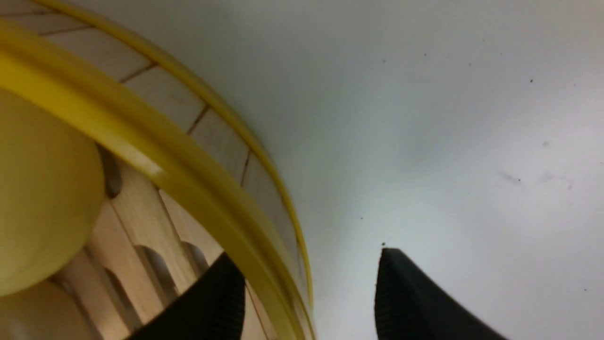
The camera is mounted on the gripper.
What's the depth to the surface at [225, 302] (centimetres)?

9.3

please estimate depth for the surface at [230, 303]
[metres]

0.097

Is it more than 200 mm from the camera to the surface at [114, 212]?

Nope.

